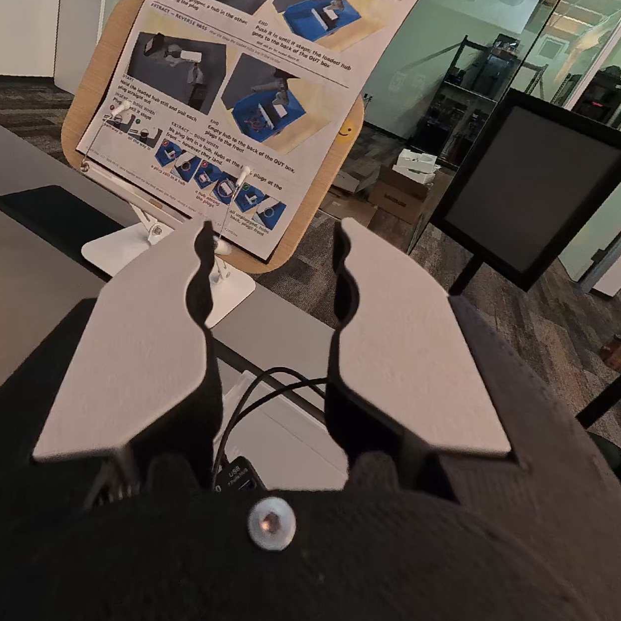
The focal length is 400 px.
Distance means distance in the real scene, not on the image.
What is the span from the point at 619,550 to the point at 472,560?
2.1cm

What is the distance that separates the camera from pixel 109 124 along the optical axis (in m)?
0.436

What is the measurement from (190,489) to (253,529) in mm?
11

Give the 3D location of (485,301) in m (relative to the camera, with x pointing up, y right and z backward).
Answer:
(0.105, 1.128, -2.783)

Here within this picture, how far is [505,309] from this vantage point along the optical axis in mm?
2785

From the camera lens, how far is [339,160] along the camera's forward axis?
40.2cm

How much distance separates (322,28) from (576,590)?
472 mm

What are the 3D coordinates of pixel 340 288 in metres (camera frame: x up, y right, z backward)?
(0.007, 0.007, -0.104)

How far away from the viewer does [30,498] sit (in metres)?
0.059

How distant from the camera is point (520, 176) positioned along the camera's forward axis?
76.9 cm

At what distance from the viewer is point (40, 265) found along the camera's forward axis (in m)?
0.486

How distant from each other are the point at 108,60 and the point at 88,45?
125.14 inches

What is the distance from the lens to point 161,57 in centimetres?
41.2

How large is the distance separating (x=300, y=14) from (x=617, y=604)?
19.36 inches

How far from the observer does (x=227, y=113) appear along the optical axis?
41.1 cm

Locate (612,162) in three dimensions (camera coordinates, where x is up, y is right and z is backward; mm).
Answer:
(253, 492, -671)

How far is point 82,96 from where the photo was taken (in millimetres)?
441

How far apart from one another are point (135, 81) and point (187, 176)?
0.137 metres
